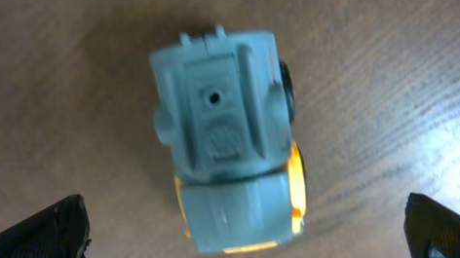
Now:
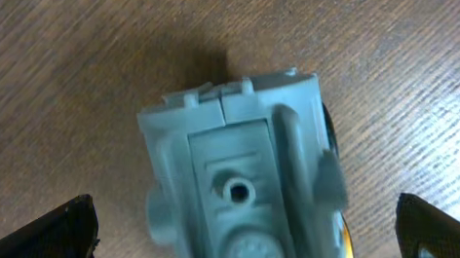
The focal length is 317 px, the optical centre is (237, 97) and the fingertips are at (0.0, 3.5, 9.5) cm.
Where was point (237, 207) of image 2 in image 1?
[213, 108]
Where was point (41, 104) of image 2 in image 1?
[71, 67]
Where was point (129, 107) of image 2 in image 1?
[140, 70]
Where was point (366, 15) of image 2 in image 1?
[323, 1]
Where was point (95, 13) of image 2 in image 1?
out of view
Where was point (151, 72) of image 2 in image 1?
[158, 43]
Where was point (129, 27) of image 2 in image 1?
[141, 8]
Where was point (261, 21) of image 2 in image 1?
[243, 5]
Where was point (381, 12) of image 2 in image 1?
out of view
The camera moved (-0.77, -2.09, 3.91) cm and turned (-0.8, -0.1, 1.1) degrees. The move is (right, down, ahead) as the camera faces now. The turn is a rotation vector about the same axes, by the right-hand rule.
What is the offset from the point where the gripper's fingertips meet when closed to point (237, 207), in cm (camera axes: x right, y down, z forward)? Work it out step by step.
Same point in image 1: (213, 108)
Lens distortion: small
Corrected for the turn = (213, 108) rotated by (0.8, 0.1, -1.1) degrees = (214, 104)
Parallax in y = 104 - 207 = -103 px
Pixels from centre = 104 - 97 = 7 px
Depth = (focal length * move down - pixels from centre * move ahead) / parallax = (317 * (-2.09) - 7 * 3.91) / (-103) = (-662.53 - 27.37) / (-103) = -689.9 / (-103) = 6.7 cm
Right of the camera = (x - centre x) * depth / focal length = (237 - 237) * 6.7 / 317 = 0.0 cm
Down from the camera = (y - centre y) * depth / focal length = (207 - 97) * 6.7 / 317 = 2.3 cm
From the fingertips = (right, down, depth) - fingertips = (0.0, 2.3, 6.7) - (0.0, 3.5, 9.5) = (0.0, -1.2, -2.8) cm
If I closed now, would that point be between the fingertips? no
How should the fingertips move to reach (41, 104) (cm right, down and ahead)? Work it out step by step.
Same point in image 1: (71, 67)
Lens distortion: small
Corrected for the turn = (71, 67) rotated by (0.8, 0.1, -1.1) degrees = (71, 66)
Parallax in y = 66 - 104 = -38 px
Pixels from centre = 66 - 97 = -31 px
Depth = (focal length * move down - pixels from centre * move ahead) / parallax = (317 * (-2.09) - (-31) * 3.91) / (-38) = (-662.53 - (-121.21)) / (-38) = -541.32 / (-38) = 14.2 cm
Right of the camera = (x - centre x) * depth / focal length = (41 - 237) * 14.2 / 317 = -8.8 cm
Down from the camera = (y - centre y) * depth / focal length = (104 - 97) * 14.2 / 317 = 0.3 cm
From the fingertips = (right, down, depth) - fingertips = (-8.8, 0.3, 14.2) - (0.0, 3.5, 9.5) = (-8.8, -3.2, 4.7) cm
If I closed now, would that point be between the fingertips? no
